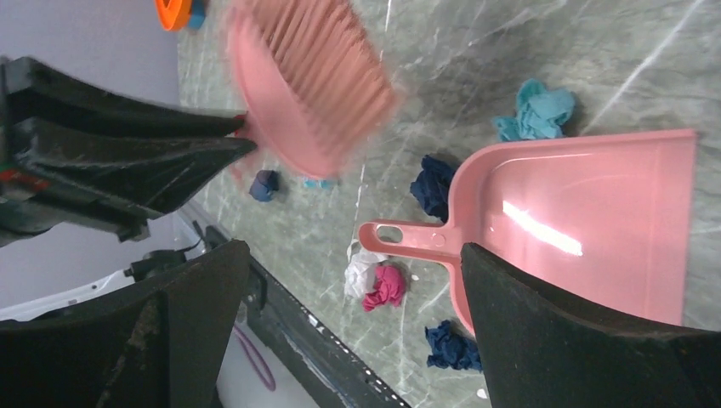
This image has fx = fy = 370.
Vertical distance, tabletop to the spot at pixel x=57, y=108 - 8.8 in.
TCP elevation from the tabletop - 5.9 in.
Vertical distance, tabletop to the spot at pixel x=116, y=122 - 7.8 in.
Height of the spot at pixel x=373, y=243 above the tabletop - 1.7 in.
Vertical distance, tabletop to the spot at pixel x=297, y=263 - 0.0 in.
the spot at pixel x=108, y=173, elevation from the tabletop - 8.1 in.
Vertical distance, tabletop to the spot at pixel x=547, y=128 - 0.9 in.
